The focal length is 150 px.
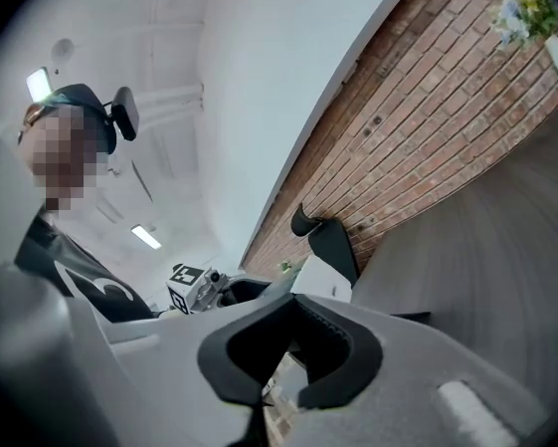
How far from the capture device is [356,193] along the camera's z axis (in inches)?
29.04

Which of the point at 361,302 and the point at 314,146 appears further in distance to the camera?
the point at 314,146

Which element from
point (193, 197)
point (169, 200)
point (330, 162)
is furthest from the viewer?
point (193, 197)

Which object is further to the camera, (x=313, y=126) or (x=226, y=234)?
(x=226, y=234)

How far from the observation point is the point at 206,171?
2173mm

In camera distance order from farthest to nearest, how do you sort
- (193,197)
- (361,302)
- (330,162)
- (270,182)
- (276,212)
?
(193,197) → (276,212) → (270,182) → (330,162) → (361,302)

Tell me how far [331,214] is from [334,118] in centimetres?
56.4

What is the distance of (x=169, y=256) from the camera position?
3812 millimetres

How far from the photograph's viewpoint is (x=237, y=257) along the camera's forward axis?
3.349 metres

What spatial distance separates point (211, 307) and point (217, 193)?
2252mm

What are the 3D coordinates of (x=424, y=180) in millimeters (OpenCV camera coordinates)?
(598, -181, 449)

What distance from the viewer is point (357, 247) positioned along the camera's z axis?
89.1cm

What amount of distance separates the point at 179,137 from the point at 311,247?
226.2 cm

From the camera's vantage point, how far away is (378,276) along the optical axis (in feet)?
1.400

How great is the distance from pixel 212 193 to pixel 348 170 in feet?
7.517

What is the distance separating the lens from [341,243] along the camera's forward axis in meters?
0.749

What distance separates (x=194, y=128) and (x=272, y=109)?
5.610 feet

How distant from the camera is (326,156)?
77.2cm

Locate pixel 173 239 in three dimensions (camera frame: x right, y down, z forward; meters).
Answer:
(-2.978, 0.444, 3.861)

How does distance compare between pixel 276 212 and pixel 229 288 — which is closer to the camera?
pixel 229 288

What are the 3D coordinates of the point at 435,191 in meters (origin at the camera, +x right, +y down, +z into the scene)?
(0.640, -0.134, 0.427)

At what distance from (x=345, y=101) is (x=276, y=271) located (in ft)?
7.110

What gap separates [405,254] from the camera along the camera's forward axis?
0.395 m
